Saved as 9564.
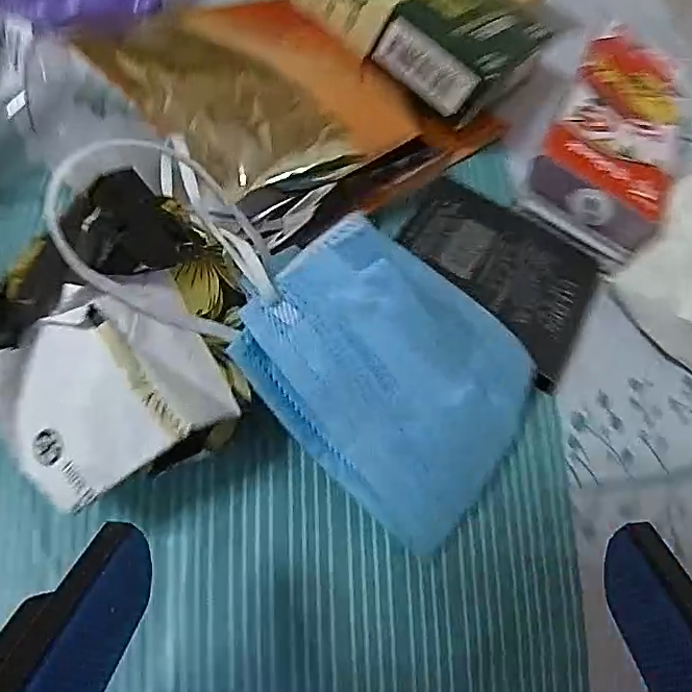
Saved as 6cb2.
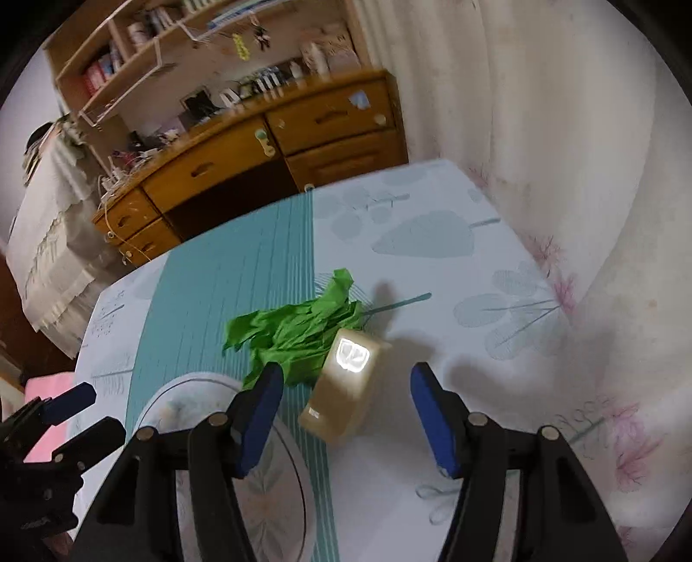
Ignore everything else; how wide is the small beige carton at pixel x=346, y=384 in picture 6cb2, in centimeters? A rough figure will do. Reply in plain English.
That'd be about 3 centimetres.

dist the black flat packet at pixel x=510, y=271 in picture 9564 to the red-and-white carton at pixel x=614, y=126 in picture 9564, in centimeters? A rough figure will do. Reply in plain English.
Best guess: 8 centimetres.

